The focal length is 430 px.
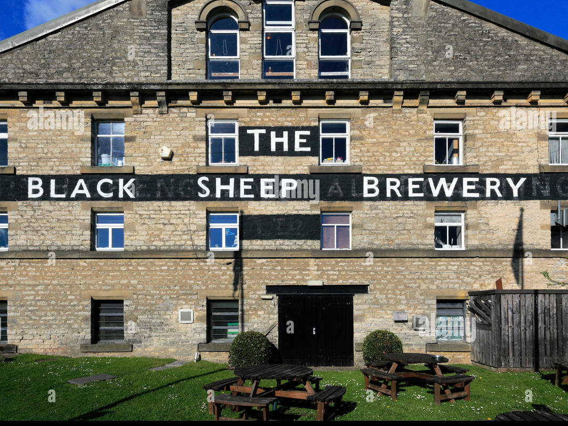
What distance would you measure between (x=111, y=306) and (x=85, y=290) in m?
1.00

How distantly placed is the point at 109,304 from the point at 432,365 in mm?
10564

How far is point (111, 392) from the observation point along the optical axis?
10021mm

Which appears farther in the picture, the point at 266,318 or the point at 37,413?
the point at 266,318

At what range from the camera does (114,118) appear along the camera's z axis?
1515 centimetres

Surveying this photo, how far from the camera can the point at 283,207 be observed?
48.3 ft

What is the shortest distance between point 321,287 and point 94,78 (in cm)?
1080

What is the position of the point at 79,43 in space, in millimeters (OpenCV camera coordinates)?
(-7252, -6016, 15207)

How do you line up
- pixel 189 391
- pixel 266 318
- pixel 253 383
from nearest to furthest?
pixel 253 383 → pixel 189 391 → pixel 266 318

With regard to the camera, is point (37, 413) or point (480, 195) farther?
point (480, 195)

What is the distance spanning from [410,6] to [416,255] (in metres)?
8.83

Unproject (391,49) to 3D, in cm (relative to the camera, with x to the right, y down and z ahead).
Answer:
(381, -579, 1497)

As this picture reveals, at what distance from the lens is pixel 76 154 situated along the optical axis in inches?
588

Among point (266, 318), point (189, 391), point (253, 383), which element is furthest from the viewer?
point (266, 318)

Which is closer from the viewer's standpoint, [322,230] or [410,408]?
[410,408]

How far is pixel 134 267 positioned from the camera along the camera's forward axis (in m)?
14.5

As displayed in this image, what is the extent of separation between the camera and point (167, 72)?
1507cm

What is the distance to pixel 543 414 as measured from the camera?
6.31m

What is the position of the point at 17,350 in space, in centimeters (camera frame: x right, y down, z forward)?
(-888, 458, 1428)

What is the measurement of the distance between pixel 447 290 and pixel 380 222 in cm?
319

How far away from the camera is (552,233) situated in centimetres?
1487

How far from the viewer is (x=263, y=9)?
51.1ft

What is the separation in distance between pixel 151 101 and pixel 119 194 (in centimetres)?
344
